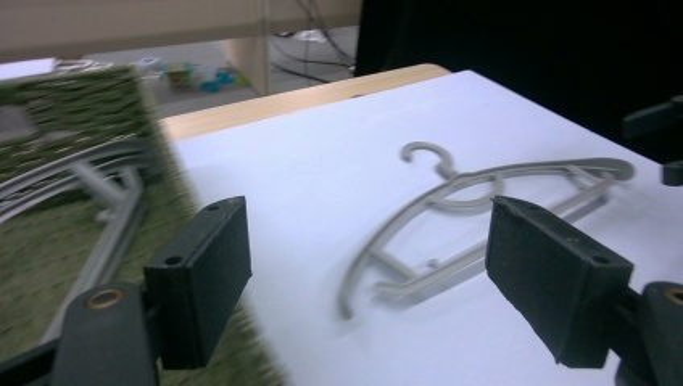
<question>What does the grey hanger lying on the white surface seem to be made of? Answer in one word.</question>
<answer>Plastic</answer>
<question>what's the real distance the green basket located at (97,103) to point (99,256)
I need it in m. Roughly is fine. Answer in a sentence.</question>
<answer>They're about 0.14 m apart.</answer>
<question>Camera distance of the green basket located at (97,103)? I need it in m. Roughly is fine. Tell me briefly.</question>
<answer>Maybe 0.31 m.</answer>
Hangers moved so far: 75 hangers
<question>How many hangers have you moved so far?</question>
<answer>75 hangers</answer>
<question>closest to cam between point (342,18) and point (498,55)? Tell me briefly.</question>
<answer>Point (498,55), I think.</answer>
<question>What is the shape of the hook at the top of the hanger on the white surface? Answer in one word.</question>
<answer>Curved</answer>
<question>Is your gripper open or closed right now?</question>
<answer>It is open</answer>
